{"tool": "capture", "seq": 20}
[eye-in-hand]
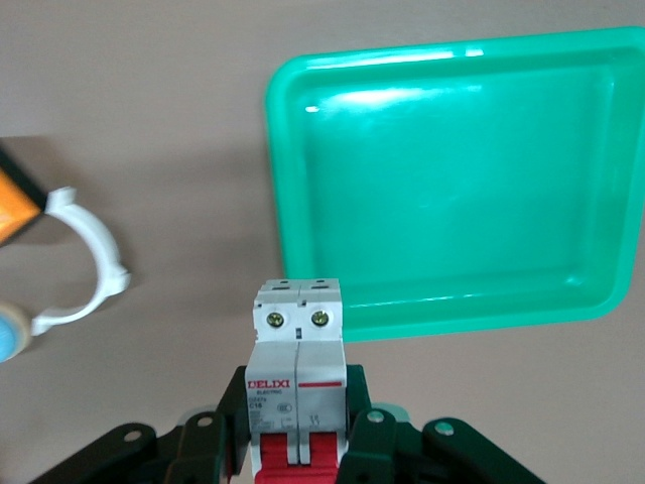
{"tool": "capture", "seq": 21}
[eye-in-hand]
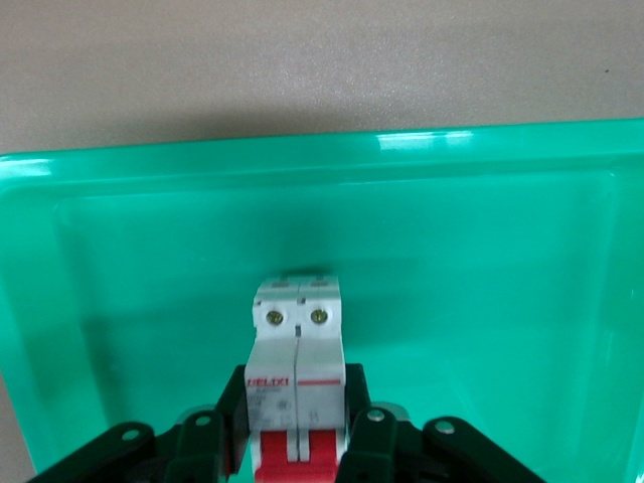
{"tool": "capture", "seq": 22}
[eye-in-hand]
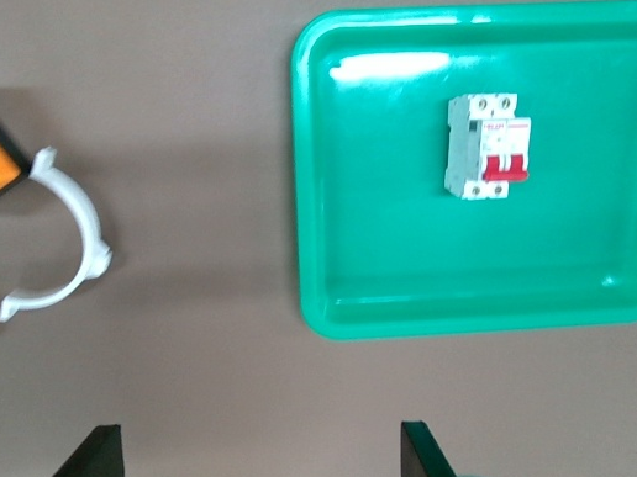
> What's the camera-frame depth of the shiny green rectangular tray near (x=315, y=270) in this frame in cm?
41 cm.
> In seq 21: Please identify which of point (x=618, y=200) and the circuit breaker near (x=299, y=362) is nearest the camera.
The circuit breaker near (x=299, y=362).
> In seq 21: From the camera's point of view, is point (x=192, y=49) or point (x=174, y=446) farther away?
Point (x=192, y=49).
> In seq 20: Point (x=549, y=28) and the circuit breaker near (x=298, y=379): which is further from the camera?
Point (x=549, y=28).
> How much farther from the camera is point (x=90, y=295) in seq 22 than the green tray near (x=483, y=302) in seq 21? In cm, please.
20 cm.
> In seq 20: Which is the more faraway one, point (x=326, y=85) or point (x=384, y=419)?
Point (x=326, y=85).
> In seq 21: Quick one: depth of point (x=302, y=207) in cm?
20 cm.
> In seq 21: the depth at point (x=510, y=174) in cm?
19 cm.
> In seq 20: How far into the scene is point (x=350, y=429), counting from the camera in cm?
12 cm.
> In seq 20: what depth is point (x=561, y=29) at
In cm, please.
33 cm.
